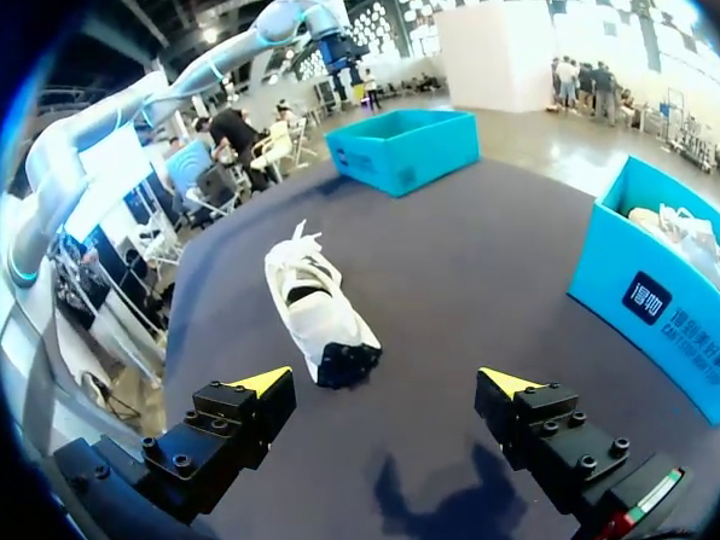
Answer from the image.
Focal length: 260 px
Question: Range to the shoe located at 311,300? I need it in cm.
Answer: 22 centimetres

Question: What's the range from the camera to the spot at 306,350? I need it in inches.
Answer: 10 inches

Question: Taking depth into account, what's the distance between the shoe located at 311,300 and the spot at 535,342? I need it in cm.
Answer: 25 centimetres

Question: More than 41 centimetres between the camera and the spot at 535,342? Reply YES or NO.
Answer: NO

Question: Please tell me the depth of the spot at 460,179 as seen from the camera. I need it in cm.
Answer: 55 centimetres

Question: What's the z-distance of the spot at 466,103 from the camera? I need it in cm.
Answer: 441 centimetres

